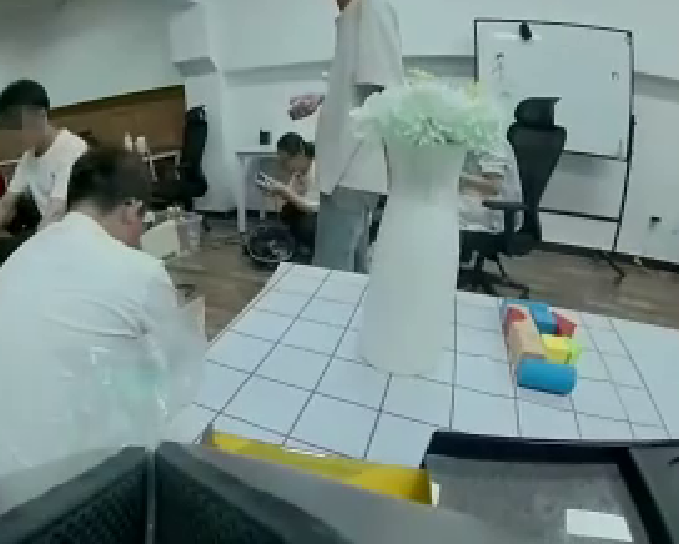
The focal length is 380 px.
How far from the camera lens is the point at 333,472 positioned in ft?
0.867

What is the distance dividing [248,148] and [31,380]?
10.513 feet

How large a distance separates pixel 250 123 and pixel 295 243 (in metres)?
1.468

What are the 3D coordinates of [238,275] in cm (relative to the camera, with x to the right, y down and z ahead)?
(-66.1, 2.8, 249.7)

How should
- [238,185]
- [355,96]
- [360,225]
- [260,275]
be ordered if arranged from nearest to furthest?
[355,96]
[360,225]
[260,275]
[238,185]

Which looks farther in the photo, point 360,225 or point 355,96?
point 360,225

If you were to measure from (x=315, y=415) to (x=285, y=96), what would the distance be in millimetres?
3472

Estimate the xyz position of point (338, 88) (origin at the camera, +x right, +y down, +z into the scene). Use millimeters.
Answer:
(28, -589, 1208)

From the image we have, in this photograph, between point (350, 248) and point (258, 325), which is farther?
point (350, 248)

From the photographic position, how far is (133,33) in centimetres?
309.4

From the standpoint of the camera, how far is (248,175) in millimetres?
3597

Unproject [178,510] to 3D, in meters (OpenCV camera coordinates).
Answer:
(-0.037, 0.065, 0.085)

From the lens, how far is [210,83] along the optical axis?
3.260 m

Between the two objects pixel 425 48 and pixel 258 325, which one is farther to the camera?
pixel 425 48

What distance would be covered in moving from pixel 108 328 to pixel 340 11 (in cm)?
127.9

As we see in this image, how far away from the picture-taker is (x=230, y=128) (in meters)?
3.493

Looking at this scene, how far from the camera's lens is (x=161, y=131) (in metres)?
3.474

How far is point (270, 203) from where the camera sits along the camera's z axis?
3724 mm

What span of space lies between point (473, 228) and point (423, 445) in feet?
6.449

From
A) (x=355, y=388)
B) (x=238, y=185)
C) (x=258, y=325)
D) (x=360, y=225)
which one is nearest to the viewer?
(x=355, y=388)

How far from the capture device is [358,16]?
3.598ft

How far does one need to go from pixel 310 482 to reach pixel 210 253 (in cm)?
291.5

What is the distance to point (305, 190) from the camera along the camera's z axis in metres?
2.576
